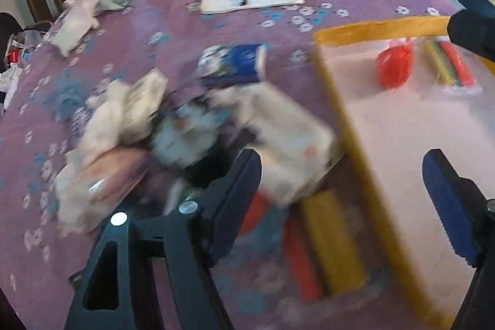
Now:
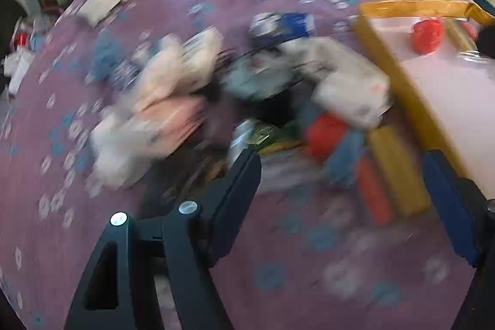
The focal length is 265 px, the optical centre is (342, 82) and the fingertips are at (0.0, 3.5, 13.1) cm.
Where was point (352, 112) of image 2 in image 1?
[273, 190]
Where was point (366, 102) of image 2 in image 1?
[287, 180]
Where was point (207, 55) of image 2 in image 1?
[148, 105]
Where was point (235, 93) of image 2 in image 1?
[160, 158]
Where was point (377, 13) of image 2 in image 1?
[337, 40]
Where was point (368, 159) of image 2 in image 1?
[299, 230]
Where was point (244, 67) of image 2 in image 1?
[171, 126]
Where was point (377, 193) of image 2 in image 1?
[308, 267]
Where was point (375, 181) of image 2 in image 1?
[306, 255]
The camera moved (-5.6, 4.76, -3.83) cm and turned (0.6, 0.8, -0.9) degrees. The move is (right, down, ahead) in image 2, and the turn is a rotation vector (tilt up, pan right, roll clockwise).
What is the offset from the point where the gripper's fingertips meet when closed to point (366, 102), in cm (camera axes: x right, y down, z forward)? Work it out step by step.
Match in image 1: (287, 180)
Lens distortion: small
With the camera's turn undone = (287, 180) rotated by (-0.6, -0.8, 0.9) degrees = (281, 183)
Parallax in x = 281 − 366 = -85 px
Pixels from centre = 281 − 342 = -61 px
Depth = (focal length × move right − pixels from centre × move ahead) ÷ parallax = (265 × (-5.6) − (-61) × (-3.83)) ÷ (-85) = (-1484 − 233.63) ÷ (-85) = -1717.63 ÷ (-85) = 20.2 cm
Right of the camera = (x − centre x) × depth ÷ focal length = (366 − 342) × 20.2 ÷ 265 = 1.8 cm
Down from the camera = (y − centre y) × depth ÷ focal length = (102 − 82) × 20.2 ÷ 265 = 1.5 cm
Offset = (right, down, depth) − fingertips = (1.8, 1.5, 20.2) − (0.0, 3.5, 13.1) = (1.8, -2.0, 7.1) cm
Would the fingertips close on that exact spot? no
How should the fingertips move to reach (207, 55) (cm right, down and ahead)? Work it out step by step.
Match in image 1: (148, 105)
Lens distortion: too large to triangulate
Estimated depth ≈ 24.3 cm
Right of the camera ≈ -13.6 cm
Down from the camera ≈ -2.6 cm
Offset = (right, down, depth) − fingertips = (-13.6, -2.6, 24.3) − (0.0, 3.5, 13.1) = (-13.6, -6.1, 11.2) cm
Would the fingertips close on that exact spot? no
